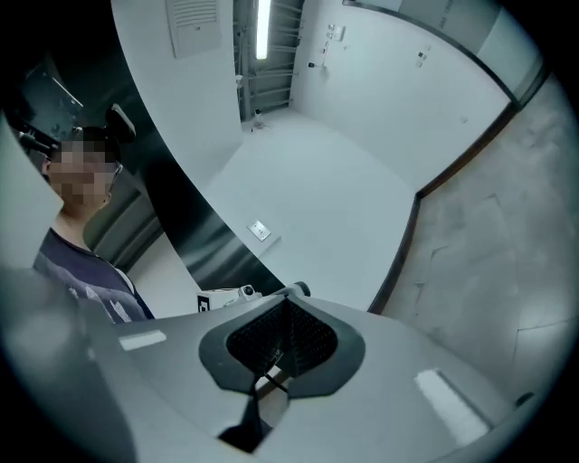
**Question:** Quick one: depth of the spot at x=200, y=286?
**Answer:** 0.80 m

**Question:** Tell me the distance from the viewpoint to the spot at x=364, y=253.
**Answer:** 1.38 m

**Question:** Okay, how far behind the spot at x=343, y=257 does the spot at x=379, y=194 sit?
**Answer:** 0.39 m

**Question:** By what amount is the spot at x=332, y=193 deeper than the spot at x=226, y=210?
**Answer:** 0.25 m

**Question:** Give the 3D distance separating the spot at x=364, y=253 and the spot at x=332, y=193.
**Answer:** 0.80 m

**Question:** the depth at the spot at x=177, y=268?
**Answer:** 1.36 m

